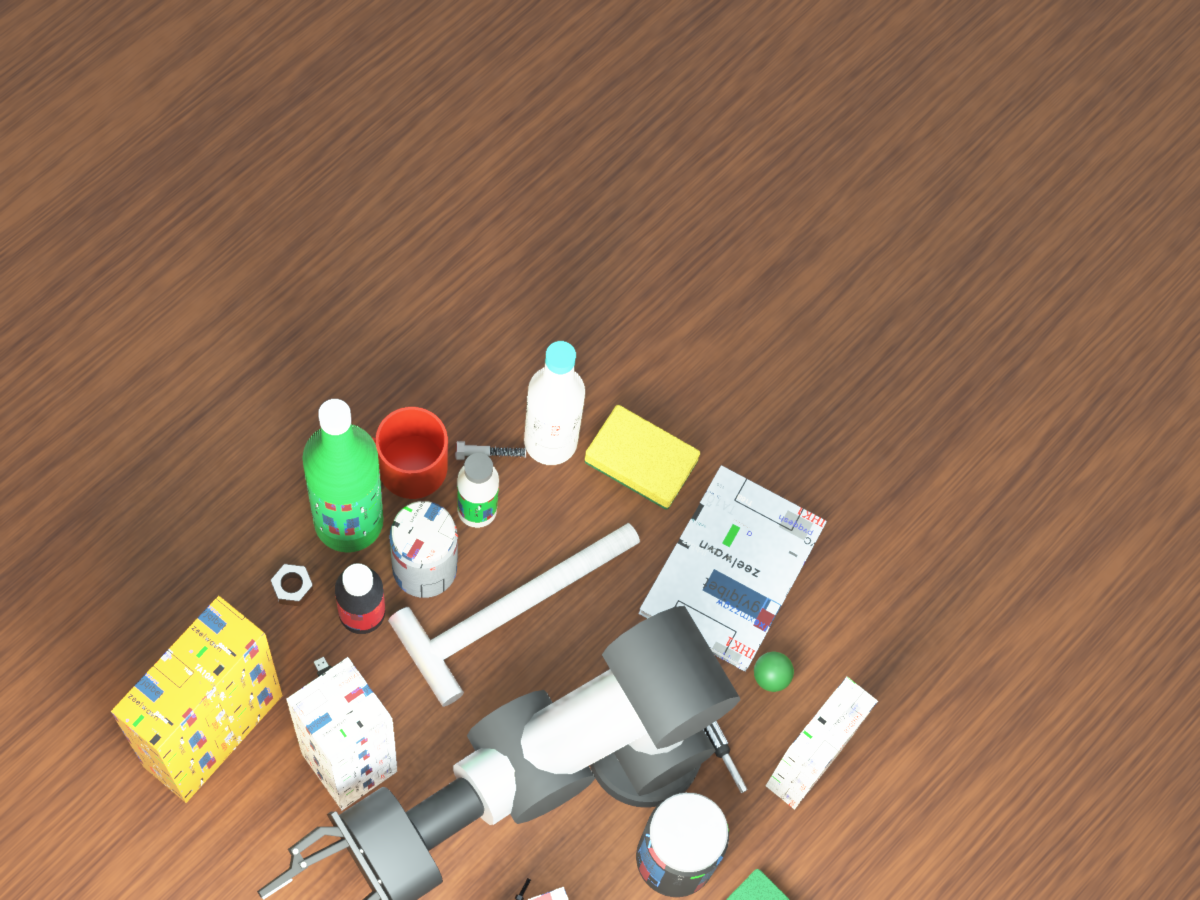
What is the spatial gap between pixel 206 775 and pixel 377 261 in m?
0.625

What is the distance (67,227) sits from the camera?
2.412m

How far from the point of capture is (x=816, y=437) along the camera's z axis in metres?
2.377

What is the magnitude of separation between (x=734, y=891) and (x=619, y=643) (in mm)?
373

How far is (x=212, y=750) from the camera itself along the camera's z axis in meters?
2.130

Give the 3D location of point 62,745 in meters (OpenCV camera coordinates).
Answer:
(-0.560, 0.308, 2.191)

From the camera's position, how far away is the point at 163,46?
2508mm

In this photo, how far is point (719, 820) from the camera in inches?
81.21

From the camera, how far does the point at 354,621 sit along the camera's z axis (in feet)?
7.267

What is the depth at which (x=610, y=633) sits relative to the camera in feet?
7.465

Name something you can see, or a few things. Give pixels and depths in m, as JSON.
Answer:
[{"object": "box", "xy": [821, 742], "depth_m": 2.070}, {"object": "sponge", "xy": [642, 457], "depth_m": 2.322}]

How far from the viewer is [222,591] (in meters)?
2.264

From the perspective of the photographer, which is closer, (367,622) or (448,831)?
(448,831)

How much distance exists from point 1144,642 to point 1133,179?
0.580 metres

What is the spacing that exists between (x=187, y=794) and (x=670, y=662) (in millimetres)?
568

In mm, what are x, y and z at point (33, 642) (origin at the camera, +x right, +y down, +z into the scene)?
(-600, 204, 2230)

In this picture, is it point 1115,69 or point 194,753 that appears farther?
point 1115,69

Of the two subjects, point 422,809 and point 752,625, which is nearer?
point 422,809
